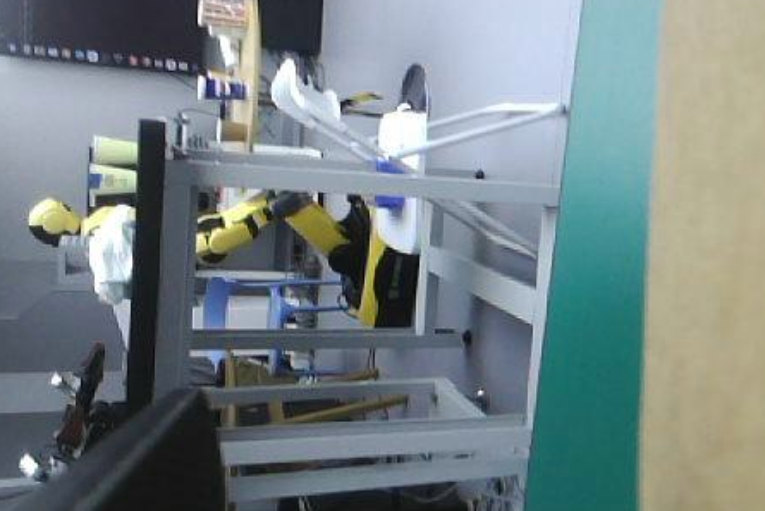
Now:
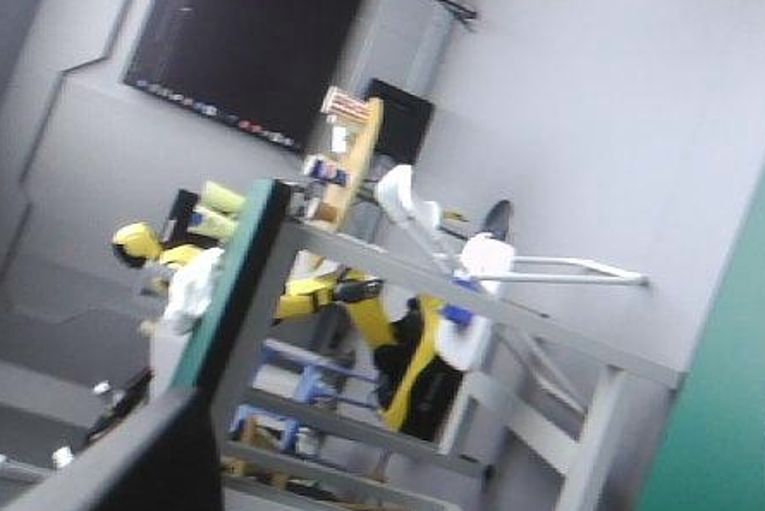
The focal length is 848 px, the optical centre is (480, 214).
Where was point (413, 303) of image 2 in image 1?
[353, 197]
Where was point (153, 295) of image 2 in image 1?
[79, 270]
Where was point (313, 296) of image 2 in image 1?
[249, 221]
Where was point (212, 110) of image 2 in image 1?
[94, 56]
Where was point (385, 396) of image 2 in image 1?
[353, 296]
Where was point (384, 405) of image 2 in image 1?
[354, 304]
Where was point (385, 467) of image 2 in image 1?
[374, 360]
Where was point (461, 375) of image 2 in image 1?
[416, 256]
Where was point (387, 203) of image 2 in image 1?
[284, 106]
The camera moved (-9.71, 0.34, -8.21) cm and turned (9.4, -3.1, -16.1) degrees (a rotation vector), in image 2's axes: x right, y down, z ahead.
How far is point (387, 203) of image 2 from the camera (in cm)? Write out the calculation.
Match in image 1: (284, 106)
Lens distortion: small
Corrected for the turn = (284, 106) rotated by (-9.4, 3.1, 16.1) degrees = (351, 202)
Shift in x = 351 - 387 = -36 px
Pixels from centre = 351 - 480 = -129 px
Depth = (focal length * move right - pixels from centre * move ahead) / shift = (848 * (-9.71) - (-129) * (-8.21)) / (-36) = (-8234.08 - 1059.09) / (-36) = -9293.17 / (-36) = 258.1 cm
